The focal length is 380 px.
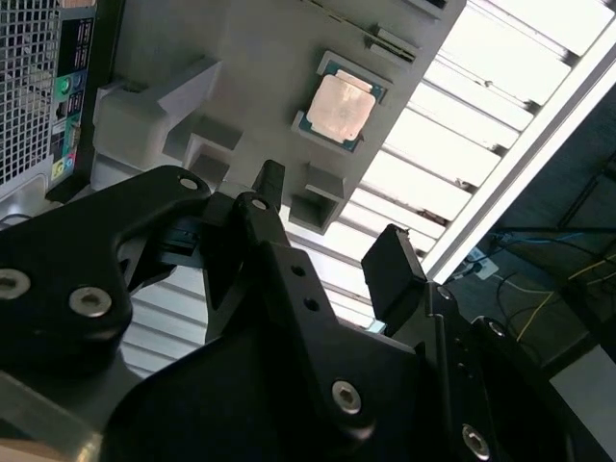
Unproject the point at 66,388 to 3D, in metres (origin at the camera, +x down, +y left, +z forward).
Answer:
(0.023, 0.035, 0.055)

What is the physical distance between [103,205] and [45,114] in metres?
0.227

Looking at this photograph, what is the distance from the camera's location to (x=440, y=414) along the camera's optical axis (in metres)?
0.070

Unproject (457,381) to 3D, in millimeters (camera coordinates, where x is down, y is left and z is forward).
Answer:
(32, -31, 78)

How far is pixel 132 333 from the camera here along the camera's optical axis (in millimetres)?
456

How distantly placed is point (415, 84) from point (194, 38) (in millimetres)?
168

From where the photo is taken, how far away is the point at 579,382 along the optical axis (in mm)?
1542

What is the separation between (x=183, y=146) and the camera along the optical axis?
0.325m

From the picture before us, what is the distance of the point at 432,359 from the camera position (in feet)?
0.280

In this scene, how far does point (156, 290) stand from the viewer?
418 mm

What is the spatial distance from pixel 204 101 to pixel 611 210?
55.10 inches

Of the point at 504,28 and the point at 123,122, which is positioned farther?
the point at 504,28

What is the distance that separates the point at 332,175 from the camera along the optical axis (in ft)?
1.075

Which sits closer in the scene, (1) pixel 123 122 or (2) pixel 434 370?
(2) pixel 434 370

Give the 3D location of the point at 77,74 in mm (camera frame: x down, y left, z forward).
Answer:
(-112, 165, 272)

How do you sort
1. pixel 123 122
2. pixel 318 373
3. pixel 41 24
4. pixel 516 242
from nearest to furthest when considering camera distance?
1. pixel 318 373
2. pixel 123 122
3. pixel 41 24
4. pixel 516 242

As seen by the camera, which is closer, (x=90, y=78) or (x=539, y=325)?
(x=90, y=78)

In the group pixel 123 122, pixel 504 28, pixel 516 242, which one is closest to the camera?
pixel 123 122

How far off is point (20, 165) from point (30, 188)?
2.6 centimetres

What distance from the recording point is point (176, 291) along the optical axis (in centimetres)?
41.7

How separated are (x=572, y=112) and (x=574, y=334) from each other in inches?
63.13

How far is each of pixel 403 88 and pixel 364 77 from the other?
35 millimetres

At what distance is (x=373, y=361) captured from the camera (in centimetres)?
8.1
